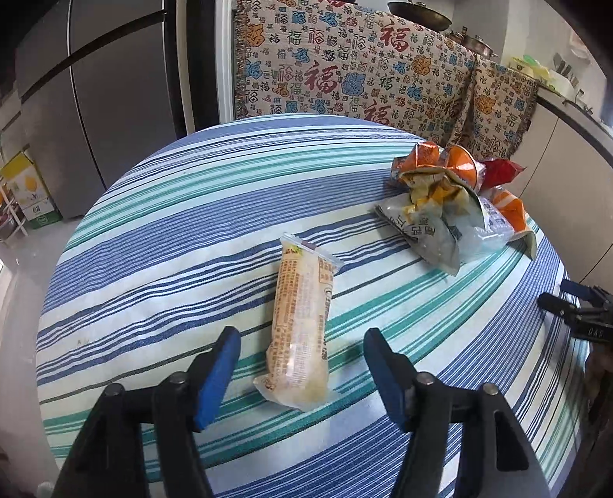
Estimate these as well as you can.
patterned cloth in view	true
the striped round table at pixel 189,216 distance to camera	18.0 centimeters
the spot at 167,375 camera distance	9.7 centimeters
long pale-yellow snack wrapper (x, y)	301,332
